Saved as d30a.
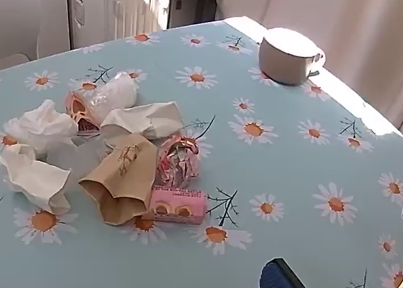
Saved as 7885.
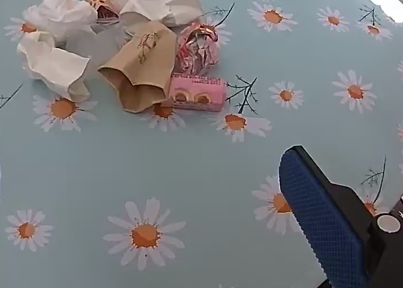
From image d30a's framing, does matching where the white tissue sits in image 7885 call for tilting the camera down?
Yes.

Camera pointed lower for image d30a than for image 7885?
No.

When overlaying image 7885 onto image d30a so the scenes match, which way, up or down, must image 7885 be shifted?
Down.

